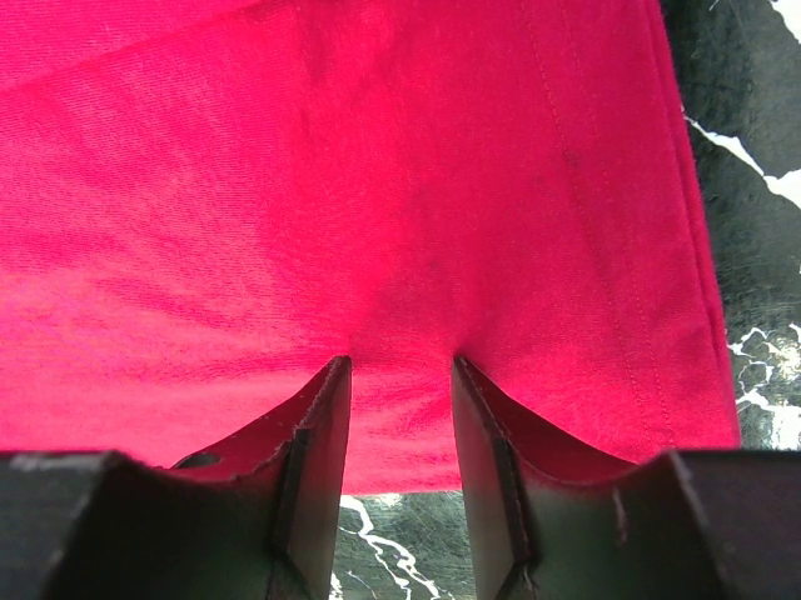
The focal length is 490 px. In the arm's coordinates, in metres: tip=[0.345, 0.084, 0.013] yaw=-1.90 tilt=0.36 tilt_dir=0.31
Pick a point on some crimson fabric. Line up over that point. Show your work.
Crimson fabric: pixel (259, 190)
Where the gripper would land: (401, 363)
Error right in the image ≈ -0.037 m
Error up in the image ≈ 0.053 m
Image right, in the arm's axes = (cos(yaw), sin(yaw)) = (cos(-1.90), sin(-1.90)) = (-0.323, -0.946)
Image up, in the arm's axes = (-sin(yaw), cos(yaw)) = (0.946, -0.323)
Move = error right × image right + error up × image up = -0.037 × (-0.323, -0.946) + 0.053 × (0.946, -0.323) = (0.062, 0.018) m
New position = tip + move = (0.345, 0.084) + (0.062, 0.018) = (0.407, 0.102) m
Distance to move = √(0.062² + 0.018²) = 0.065 m
Lined up already (within 0.02 m)? 0.065 ≥ 0.02, so no
